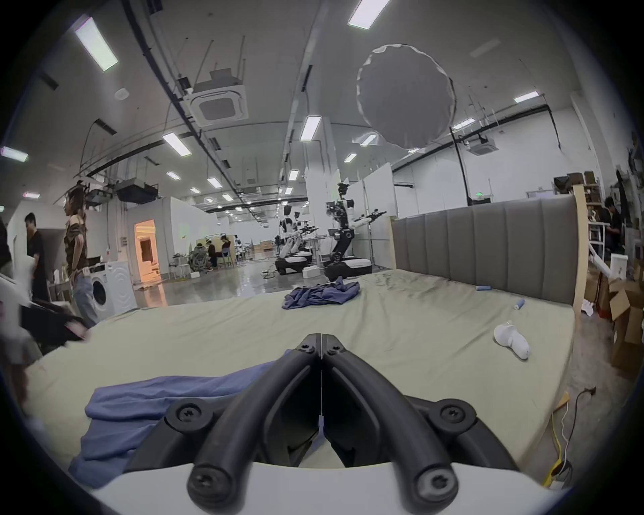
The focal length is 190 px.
### Quick one: depth of point <176, 313>? No need to be exact.
0.8 m.

### Which sits closer to the camera, point <287, 274> or point <271, 348>, in this frame?
Point <271, 348>.

### How far into the scene is point <471, 143>, counting from the camera? No need to be exact.
4.6 m.

### From where this photo was taken, how far away is point <303, 132>? No need to be exact.
4.2 m.

### Measure point <219, 283> to point <303, 132>, straight line. No need to be exact.
4.3 m.

### I want to know how far point <219, 283> is from the camera. No need to be exact.
4.2 m.

### Tell me how far into the scene point <420, 236> sits, measured from the camera. No need to be exact.
1.0 m.

### Straight-line distance, point <271, 348> to point <287, 274>? No need to be exact.
3.9 m.

